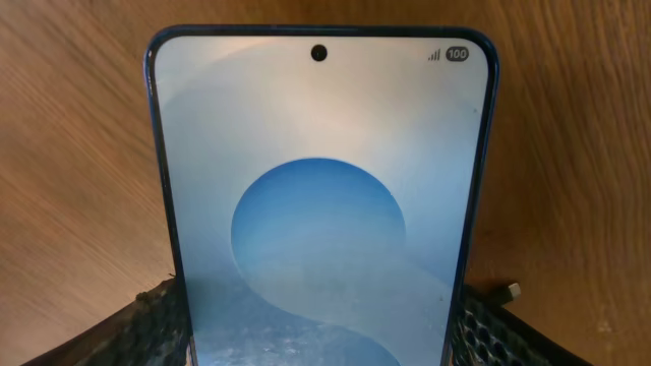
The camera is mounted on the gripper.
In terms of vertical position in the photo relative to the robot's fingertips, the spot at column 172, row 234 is further up.
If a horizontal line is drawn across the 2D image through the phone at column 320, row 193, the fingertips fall below it.
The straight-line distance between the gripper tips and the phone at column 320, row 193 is 36 millimeters.
